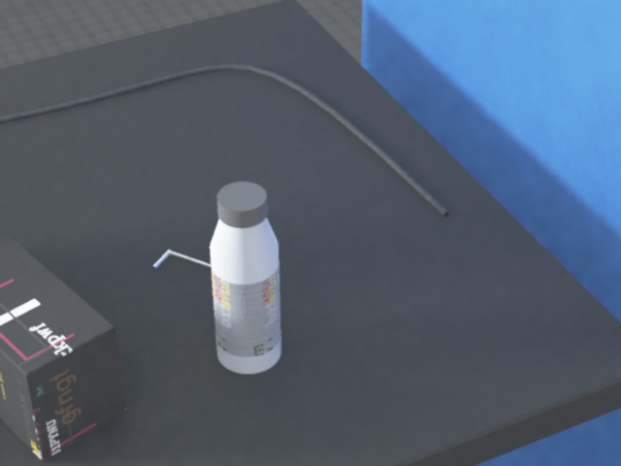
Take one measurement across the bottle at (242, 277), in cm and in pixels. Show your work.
Real size ≈ 4.1 cm
Opposite edges: (212, 279), (278, 276)
Size in the image = √((278 - 212)² + (279 - 276)²) = 66 px
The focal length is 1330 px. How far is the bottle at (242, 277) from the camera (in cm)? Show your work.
Depth = focal length · real size / size in the image = 1330 · 4.1 / 66 = 82.6 cm
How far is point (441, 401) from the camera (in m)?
0.848
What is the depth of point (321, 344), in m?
0.891
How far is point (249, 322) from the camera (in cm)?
84.1
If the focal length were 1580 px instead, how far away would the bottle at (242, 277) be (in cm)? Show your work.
Depth = focal length · real size / size in the image = 1580 · 4.1 / 66 = 98.2 cm
